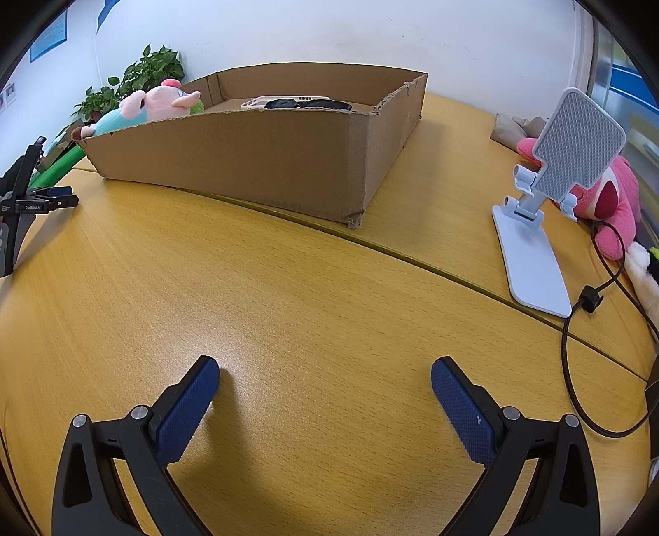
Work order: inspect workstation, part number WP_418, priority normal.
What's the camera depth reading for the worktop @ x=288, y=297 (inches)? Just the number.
5.4
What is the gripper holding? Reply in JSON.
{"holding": null}
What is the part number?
WP_418
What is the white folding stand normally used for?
Propping up a phone or tablet
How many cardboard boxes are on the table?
There is one cardboard box on the table.
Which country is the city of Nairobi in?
Nairobi is in Kenya.
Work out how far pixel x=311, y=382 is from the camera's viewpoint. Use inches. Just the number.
4.3
